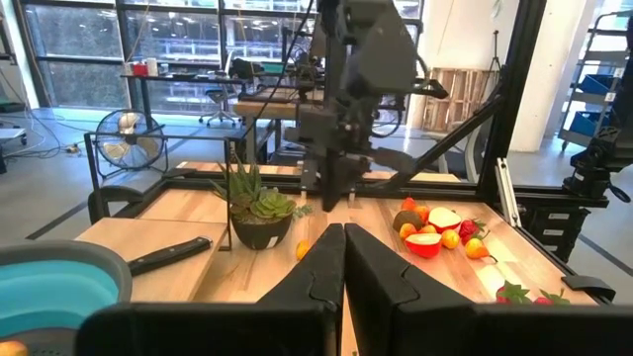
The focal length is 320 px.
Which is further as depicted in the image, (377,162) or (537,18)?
(537,18)

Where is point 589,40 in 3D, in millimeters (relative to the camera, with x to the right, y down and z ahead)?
(2970, -1544, 3469)

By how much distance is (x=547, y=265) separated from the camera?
1.669ft

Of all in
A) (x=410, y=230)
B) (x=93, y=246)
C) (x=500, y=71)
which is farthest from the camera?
(x=500, y=71)

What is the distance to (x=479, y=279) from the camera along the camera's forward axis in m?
0.47

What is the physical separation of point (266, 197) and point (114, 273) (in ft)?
0.91

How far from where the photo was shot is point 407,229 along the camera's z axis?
1.835 feet

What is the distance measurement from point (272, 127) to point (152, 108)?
1876 millimetres

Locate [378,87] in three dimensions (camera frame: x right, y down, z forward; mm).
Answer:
(62, -96, 329)

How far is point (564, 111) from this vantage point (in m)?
3.75

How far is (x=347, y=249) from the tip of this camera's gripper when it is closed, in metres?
0.02

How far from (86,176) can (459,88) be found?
4119 millimetres

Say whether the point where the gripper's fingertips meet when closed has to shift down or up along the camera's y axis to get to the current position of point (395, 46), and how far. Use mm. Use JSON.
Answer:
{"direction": "up", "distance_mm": 159}

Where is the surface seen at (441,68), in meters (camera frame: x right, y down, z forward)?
(1.495, -1.366, 3.872)

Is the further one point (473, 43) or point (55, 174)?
point (473, 43)

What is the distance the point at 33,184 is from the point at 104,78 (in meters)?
1.88

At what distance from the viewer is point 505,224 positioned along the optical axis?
633mm

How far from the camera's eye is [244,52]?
12.536 ft

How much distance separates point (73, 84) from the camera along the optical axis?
12.939 feet

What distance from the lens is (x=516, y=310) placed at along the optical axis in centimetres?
3.4

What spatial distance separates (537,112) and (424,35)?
1615 millimetres

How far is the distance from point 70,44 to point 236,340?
505.7 cm

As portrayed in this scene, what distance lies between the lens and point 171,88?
12.189ft

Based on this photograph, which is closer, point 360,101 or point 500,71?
point 360,101

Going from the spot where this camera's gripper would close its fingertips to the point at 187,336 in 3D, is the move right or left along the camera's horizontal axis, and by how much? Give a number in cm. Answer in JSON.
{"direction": "left", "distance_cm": 2.4}

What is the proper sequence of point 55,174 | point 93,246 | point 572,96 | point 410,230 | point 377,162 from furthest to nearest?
1. point 572,96
2. point 55,174
3. point 410,230
4. point 377,162
5. point 93,246

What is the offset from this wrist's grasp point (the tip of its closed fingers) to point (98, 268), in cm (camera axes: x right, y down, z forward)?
(-20.1, 5.7, 16.6)
